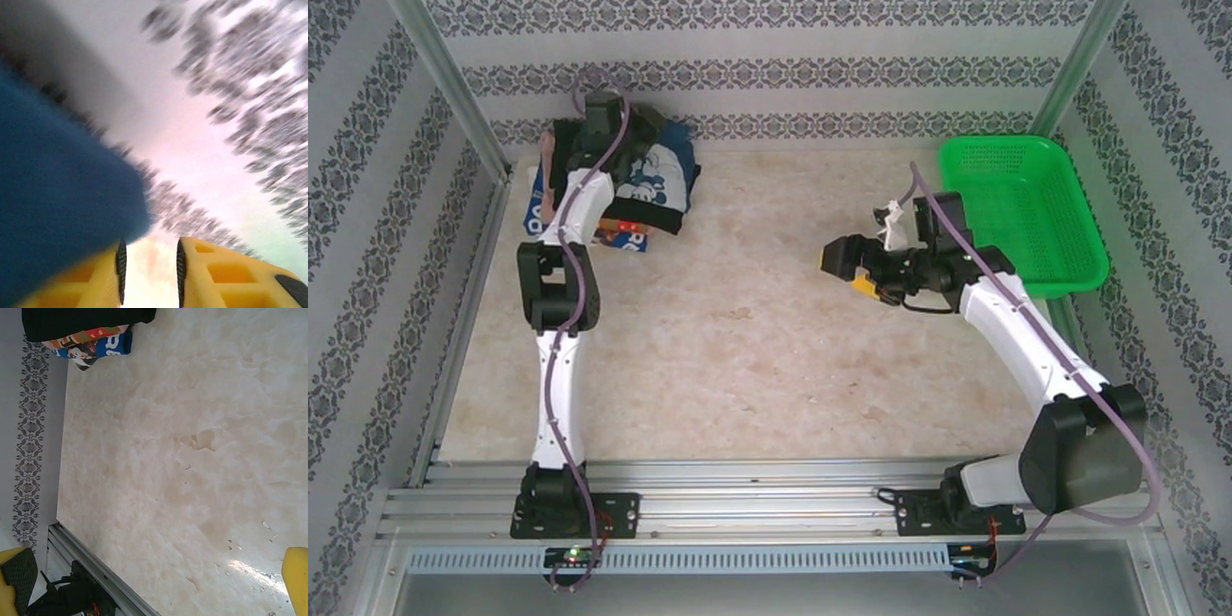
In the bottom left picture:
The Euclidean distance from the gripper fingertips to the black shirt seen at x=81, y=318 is 43.1 cm.
